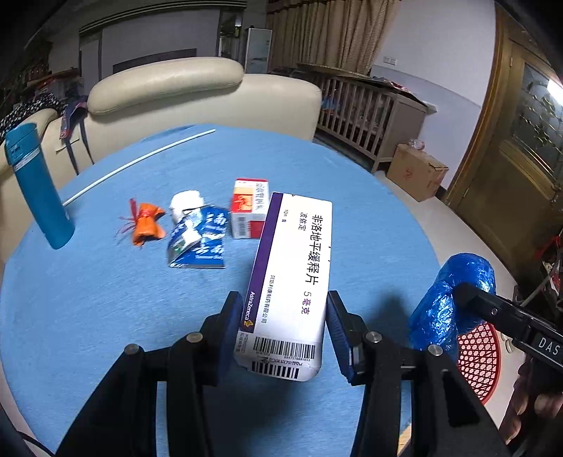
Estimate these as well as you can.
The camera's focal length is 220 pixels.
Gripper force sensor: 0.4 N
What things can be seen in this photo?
A blue table with a bottle, a white and purple medicine box, a small red and white box, a crumpled white wad, an orange wrapper and a blue packet, plus black grippers, a shiny blue bag, a sofa, a wooden crib, a cardboard box, a red basket and a door.
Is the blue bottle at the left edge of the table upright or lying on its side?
Upright
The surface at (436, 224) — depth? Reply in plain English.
The estimated depth of the surface at (436, 224) from the camera is 1.485 m.
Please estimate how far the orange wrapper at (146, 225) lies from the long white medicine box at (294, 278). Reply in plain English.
The estimated distance from the long white medicine box at (294, 278) to the orange wrapper at (146, 225) is 0.233 m.
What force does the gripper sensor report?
The gripper force sensor reports 0.4 N.
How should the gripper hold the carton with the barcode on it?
Gently by its sides, without crushing it
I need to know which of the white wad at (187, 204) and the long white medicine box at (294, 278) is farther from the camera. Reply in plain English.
Of the two, the white wad at (187, 204) and the long white medicine box at (294, 278), the farther is the white wad.
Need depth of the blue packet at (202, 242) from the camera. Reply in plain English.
The camera sees the blue packet at (202, 242) at a depth of 0.268 m.
